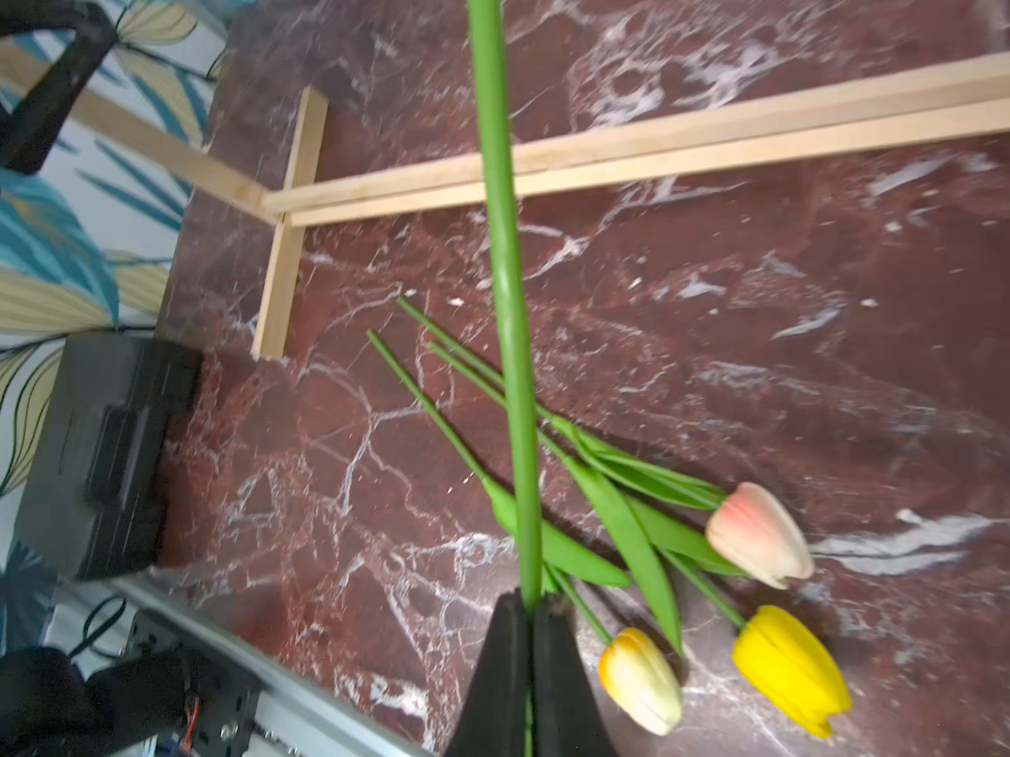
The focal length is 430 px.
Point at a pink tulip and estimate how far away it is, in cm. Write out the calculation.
Pixel: (756, 537)
Edge pixels: (742, 568), (788, 514)
Apparent size = √((788 − 742)² + (568 − 514)²) = 71 px
Physical size ≈ 3.3 cm
Depth = focal length × physical size ÷ apparent size = 430 × 3.3 ÷ 71 = 20.0 cm
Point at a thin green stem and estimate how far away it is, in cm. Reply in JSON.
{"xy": [676, 561], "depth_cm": 23.7}
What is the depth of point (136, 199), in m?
0.591
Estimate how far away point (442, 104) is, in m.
0.393
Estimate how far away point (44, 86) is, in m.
0.193
